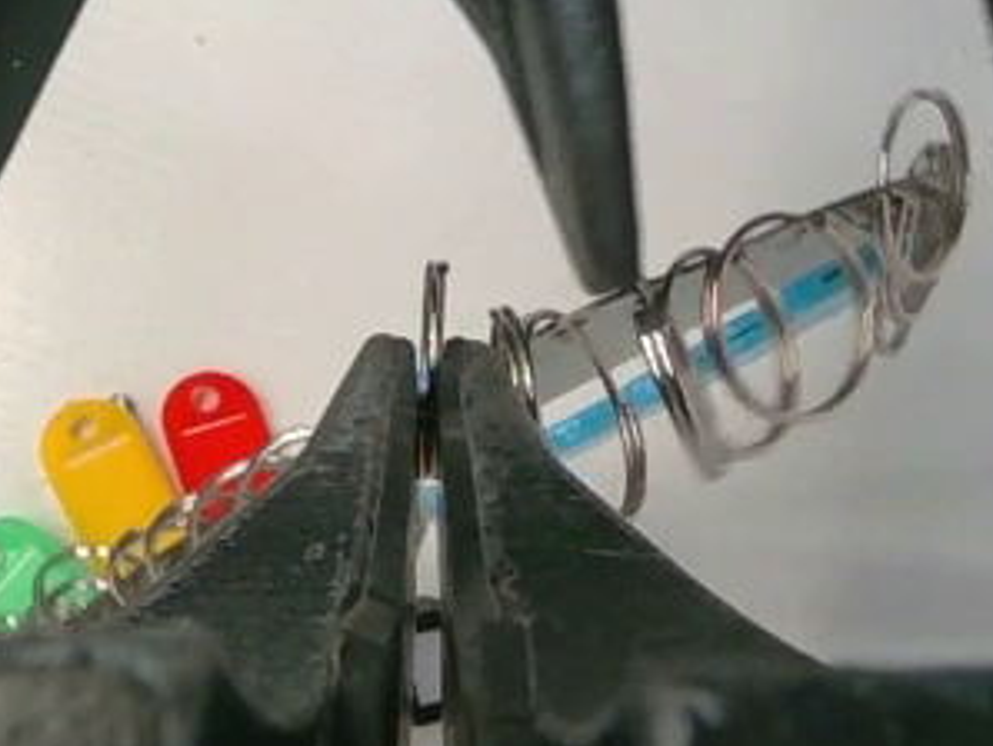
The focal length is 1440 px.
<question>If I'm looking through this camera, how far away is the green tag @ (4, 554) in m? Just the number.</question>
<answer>0.299</answer>
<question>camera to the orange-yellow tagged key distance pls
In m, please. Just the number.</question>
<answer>0.303</answer>
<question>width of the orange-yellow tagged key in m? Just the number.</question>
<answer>0.022</answer>
